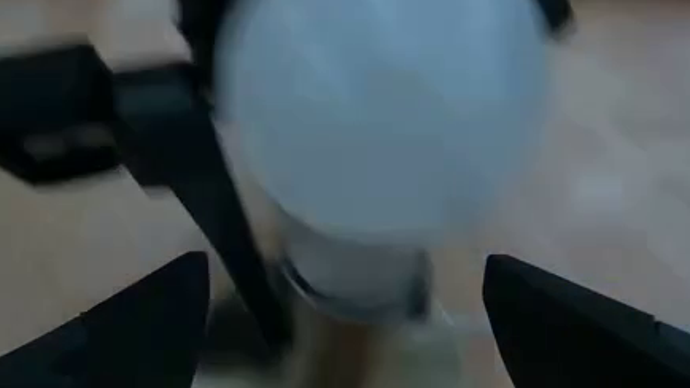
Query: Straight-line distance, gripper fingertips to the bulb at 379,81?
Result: 44 millimetres from the fingertips.
